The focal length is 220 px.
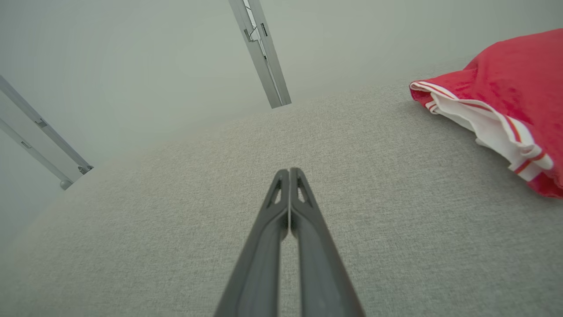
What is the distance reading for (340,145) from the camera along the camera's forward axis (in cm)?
26.8

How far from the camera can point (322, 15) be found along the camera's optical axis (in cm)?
58.8

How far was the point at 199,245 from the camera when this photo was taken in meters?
0.222

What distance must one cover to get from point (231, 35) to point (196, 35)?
0.106m

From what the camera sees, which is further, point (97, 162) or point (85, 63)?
point (97, 162)

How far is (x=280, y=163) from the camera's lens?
27.8 centimetres

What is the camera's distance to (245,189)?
26.2cm

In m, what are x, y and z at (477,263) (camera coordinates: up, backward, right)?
(-0.072, -0.139, 0.132)

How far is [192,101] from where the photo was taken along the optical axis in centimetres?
77.9

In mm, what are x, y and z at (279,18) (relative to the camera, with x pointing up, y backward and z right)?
(389, -603, -3)

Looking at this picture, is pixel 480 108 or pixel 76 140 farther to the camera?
pixel 76 140

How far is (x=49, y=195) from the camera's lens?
34.12 inches

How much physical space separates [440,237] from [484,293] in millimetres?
40

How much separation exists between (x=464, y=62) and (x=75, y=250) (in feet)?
2.221

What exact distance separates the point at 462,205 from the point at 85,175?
0.748m

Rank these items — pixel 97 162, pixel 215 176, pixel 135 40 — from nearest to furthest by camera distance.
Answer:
pixel 215 176, pixel 135 40, pixel 97 162

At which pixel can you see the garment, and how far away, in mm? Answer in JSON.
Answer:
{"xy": [506, 83], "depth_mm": 192}

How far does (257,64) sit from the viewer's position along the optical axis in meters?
0.685
